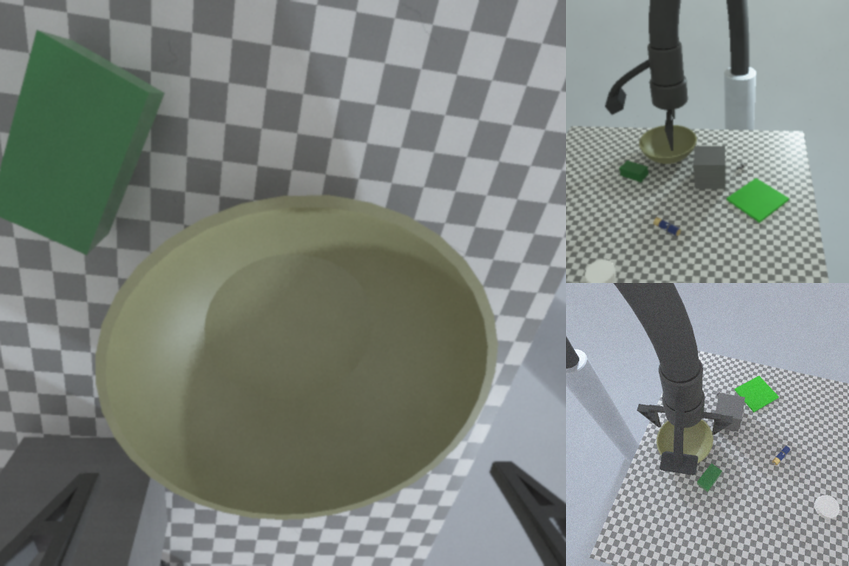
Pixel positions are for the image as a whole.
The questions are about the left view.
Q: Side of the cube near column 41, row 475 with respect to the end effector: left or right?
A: Left
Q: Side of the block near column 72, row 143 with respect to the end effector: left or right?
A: Left
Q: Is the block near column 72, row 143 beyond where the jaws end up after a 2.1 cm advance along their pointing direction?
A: Yes
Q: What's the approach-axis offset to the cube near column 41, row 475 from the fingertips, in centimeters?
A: 4 cm
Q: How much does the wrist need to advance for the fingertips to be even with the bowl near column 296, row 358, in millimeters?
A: 53 mm
